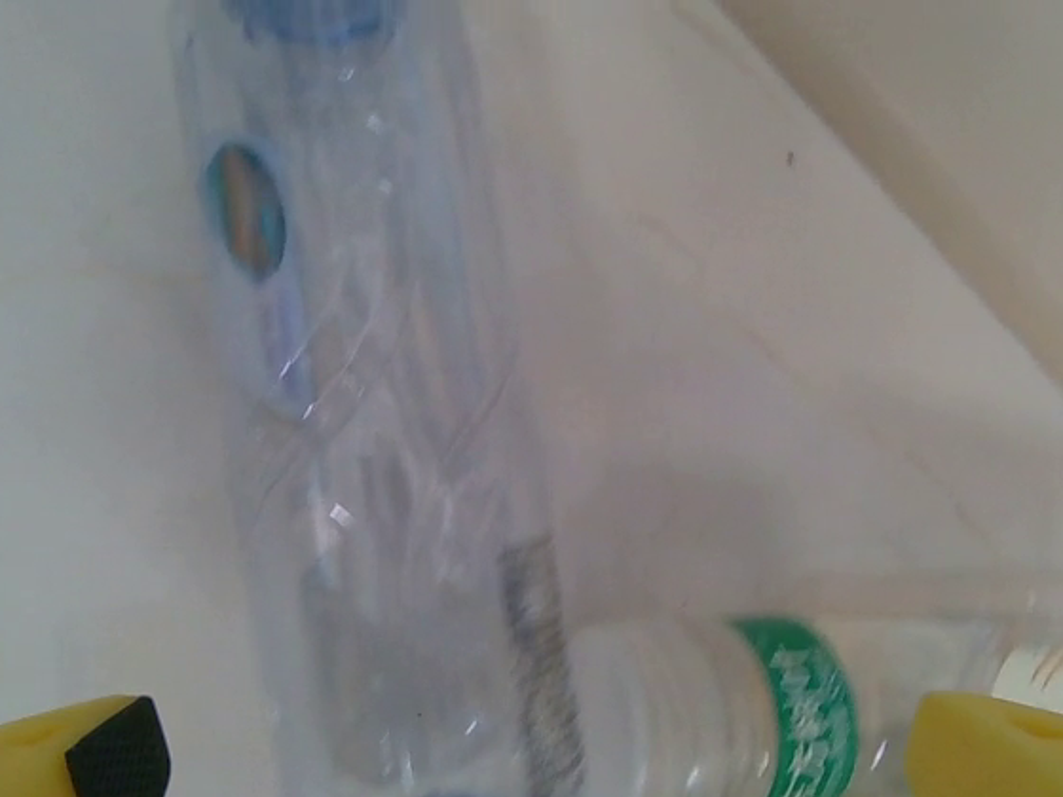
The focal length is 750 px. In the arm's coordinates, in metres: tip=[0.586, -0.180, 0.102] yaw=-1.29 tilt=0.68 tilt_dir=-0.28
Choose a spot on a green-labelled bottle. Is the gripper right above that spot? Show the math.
Green-labelled bottle: at (758, 722)
Going straight down, the gripper lands at: (466, 693)
Offset right in the image: about 0.055 m
Offset up in the image: about -0.010 m
Image right, in the arm's axes = (cos(yaw), sin(yaw)) = (cos(-1.29), sin(-1.29)) = (0.277, -0.961)
Image up, in the arm's axes = (-sin(yaw), cos(yaw)) = (0.961, 0.277)
Move = offset right * image right + offset up * image up = 0.055 * (0.277, -0.961) + (-0.010) * (0.961, 0.277) = (0.006, -0.056) m
New position = tip + move = (0.586, -0.180) + (0.006, -0.056) = (0.592, -0.236) m
Distance to move = sqrt(0.006^2 + (-0.056)^2) = 0.056 m
Lined up (within 0.02 m)? 0.056 >= 0.02, so no
